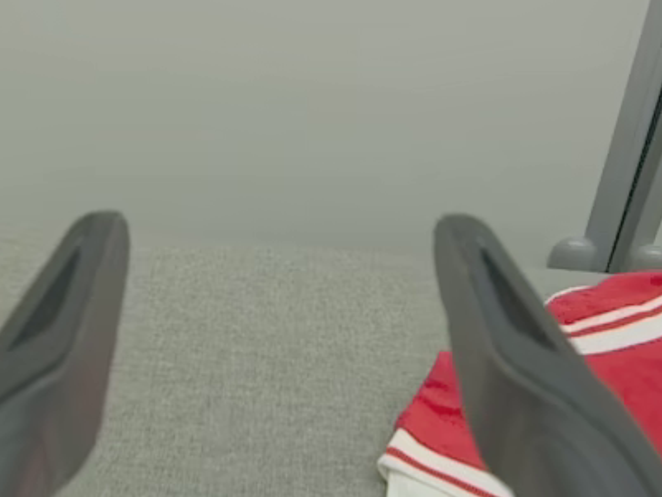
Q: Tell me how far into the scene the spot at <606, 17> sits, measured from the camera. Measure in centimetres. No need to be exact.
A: 64 centimetres
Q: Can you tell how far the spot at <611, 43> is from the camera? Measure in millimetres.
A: 650 millimetres
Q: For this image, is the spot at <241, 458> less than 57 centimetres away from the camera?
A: Yes
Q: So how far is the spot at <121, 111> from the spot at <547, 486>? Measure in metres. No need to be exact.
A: 0.66 metres
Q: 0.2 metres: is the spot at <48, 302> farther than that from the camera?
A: No
